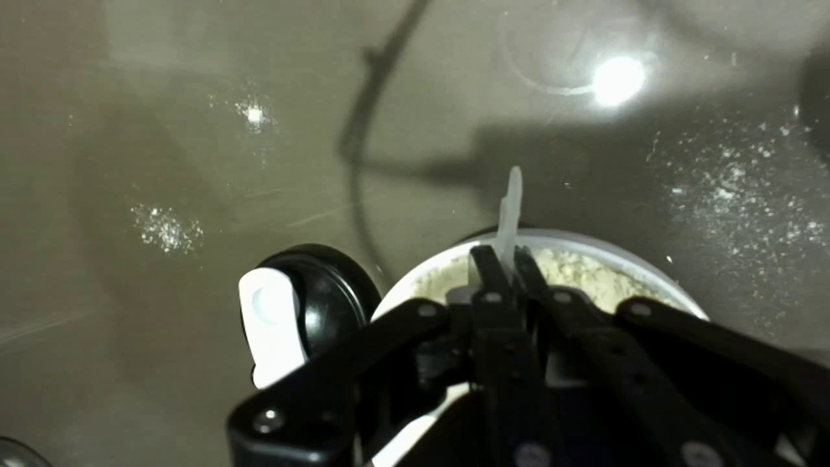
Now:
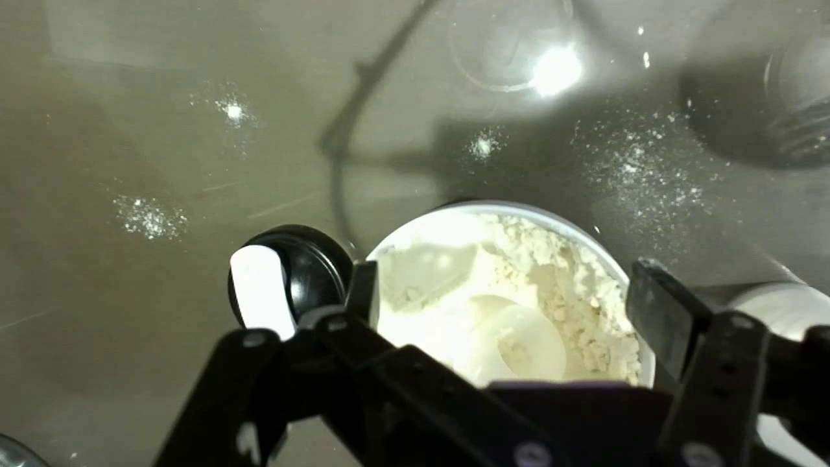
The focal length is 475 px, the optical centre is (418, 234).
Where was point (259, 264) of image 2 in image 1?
[270, 292]
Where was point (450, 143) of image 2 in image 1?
[496, 155]
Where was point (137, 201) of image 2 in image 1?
[154, 210]
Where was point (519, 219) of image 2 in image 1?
[580, 257]
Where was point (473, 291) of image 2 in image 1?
hidden
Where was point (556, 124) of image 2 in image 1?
[629, 135]
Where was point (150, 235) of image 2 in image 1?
[166, 247]
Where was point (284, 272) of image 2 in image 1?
[298, 300]
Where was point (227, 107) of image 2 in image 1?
[247, 110]
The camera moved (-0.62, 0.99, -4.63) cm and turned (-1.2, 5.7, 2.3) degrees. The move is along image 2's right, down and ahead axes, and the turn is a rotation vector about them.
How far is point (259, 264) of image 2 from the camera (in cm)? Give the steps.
In image 1: (270, 292)
Lens distortion: small
Corrected for the turn = (270, 292) rotated by (1.2, -5.7, -2.3) degrees = (219, 291)
Disparity in x = 219 - 259 = -40 px
Pixels from centre = 219 - 418 = -199 px
Depth = (focal length · move right - pixels from centre · move ahead) / disparity = (475 · (-0.62) - (-199) · (-4.63)) / (-40) = (-294.5 - 921.37) / (-40) = -1215.87 / (-40) = 30.4 cm
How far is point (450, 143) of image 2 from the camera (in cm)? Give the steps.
In image 1: (496, 155)
Lens distortion: small
Corrected for the turn = (496, 155) rotated by (1.2, -5.7, -2.3) degrees = (445, 144)
Disparity in x = 445 - 450 = -5 px, too small to triangulate
Depth by eye ≈ 29.6 cm
